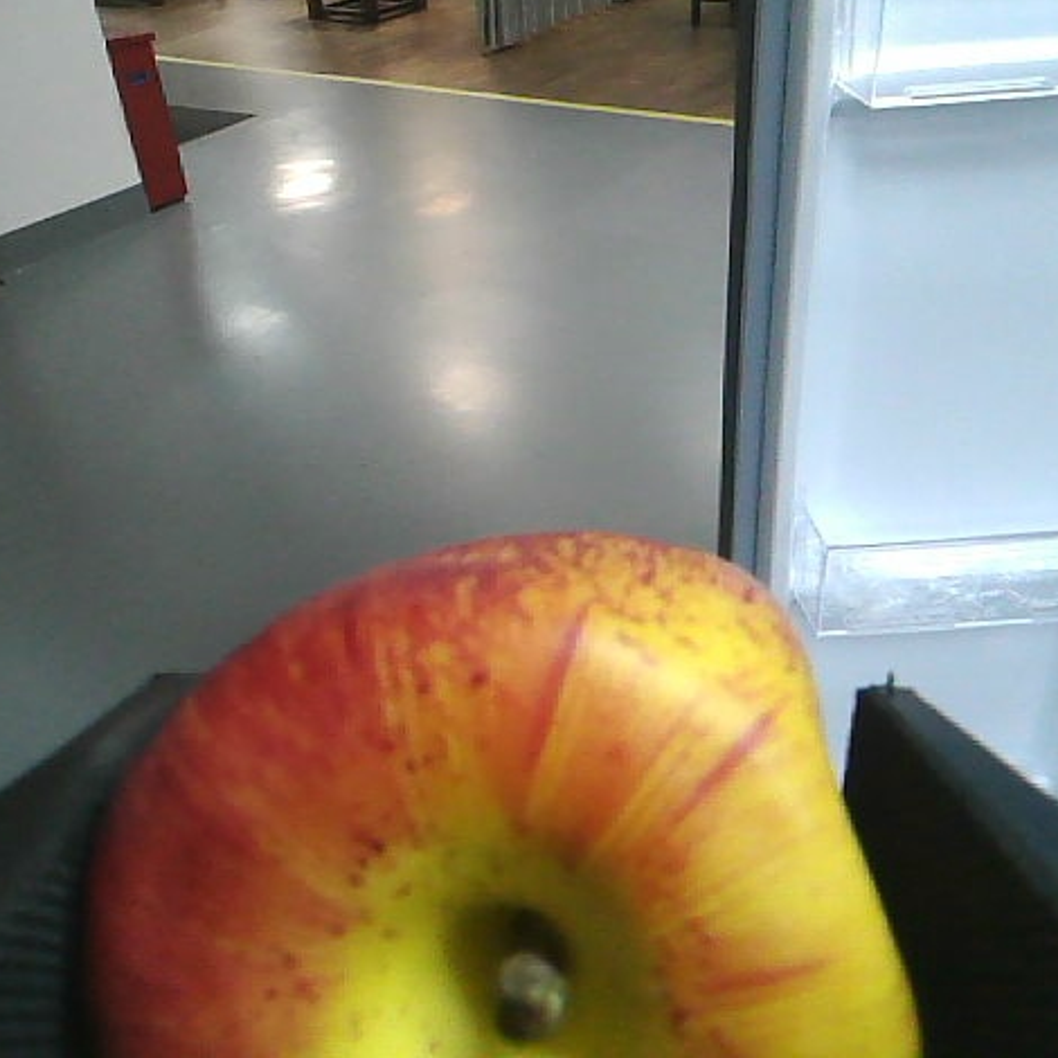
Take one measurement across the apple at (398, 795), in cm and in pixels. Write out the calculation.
True size: about 5.7 cm
Endpoints: (118, 795), (838, 795)
Apparent size = 838 - 118 = 720 px
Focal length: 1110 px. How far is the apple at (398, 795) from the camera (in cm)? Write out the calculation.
Depth = focal length * true size / apparent size = 1110 * 5.7 / 720 = 8.8 cm
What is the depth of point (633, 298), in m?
3.056
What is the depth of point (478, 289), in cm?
318.1
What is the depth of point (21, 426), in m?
2.675
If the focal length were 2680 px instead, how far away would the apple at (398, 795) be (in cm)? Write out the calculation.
Depth = focal length * true size / apparent size = 2680 * 5.7 / 720 = 21.2 cm
